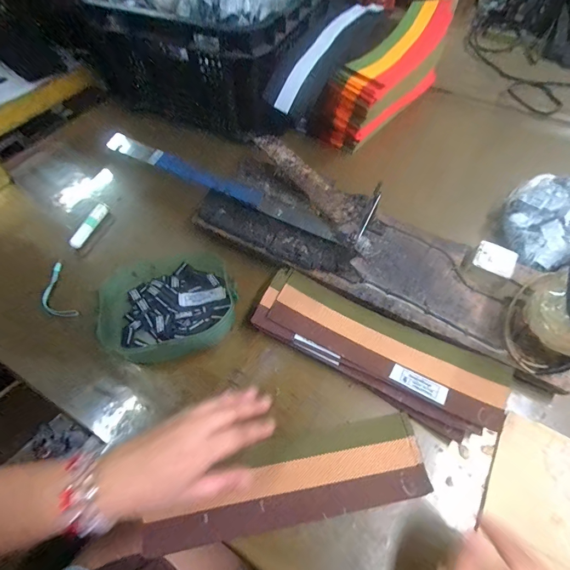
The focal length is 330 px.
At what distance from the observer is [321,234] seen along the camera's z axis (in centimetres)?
44.3

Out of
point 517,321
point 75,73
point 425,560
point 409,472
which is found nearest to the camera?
point 425,560

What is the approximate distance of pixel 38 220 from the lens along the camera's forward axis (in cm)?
68.5

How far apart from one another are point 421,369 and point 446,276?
5.38 inches

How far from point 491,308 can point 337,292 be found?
18.7cm

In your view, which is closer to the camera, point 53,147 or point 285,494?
point 285,494

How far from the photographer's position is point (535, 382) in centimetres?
38.0

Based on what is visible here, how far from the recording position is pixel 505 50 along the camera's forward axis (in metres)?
0.850

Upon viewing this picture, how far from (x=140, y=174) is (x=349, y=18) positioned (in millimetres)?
490

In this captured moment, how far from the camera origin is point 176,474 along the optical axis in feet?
0.903

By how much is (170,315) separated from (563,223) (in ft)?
1.719

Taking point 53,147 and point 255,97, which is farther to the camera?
point 53,147

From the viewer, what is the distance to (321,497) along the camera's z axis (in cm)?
33.0

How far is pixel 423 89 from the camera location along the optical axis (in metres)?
0.713

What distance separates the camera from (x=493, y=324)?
39.8 centimetres

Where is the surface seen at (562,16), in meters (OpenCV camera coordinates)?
(0.670, -0.650, 0.807)

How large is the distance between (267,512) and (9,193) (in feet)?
2.226

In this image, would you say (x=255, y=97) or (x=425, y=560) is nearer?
(x=425, y=560)

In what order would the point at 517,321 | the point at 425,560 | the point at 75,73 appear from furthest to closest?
the point at 75,73
the point at 517,321
the point at 425,560

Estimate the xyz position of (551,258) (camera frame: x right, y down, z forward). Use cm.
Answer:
(35.0, -3.5, 43.8)

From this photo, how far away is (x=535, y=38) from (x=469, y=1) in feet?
0.984

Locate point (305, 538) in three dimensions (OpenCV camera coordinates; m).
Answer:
(0.020, 0.242, 0.318)

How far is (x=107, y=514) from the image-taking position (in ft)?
0.866
